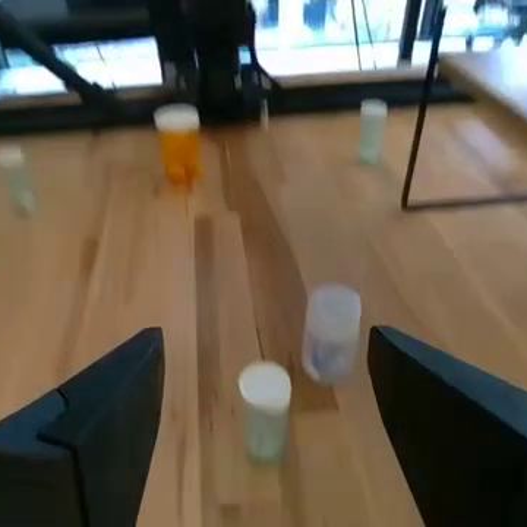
1. With respect to the gripper, is the small bottle at pixel (6,154) located on the left or on the right?
left
2. Estimate how much forward motion is left before the fingertips come level with the white cap at pixel (264,378).
approx. 11.0 cm
3. What's the remaining forward stroke to the small bottle at pixel (6,154)?
approx. 36.7 cm
